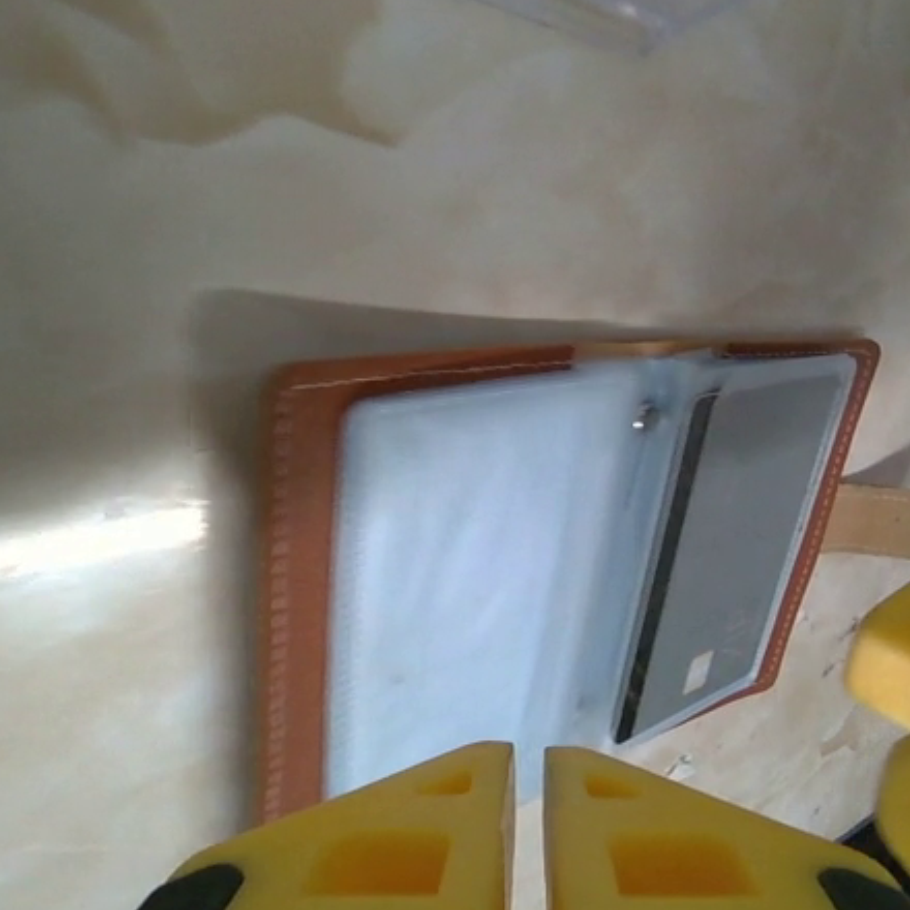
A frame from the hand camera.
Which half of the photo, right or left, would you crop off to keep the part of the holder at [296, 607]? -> right
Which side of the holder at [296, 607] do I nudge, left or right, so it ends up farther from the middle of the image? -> right
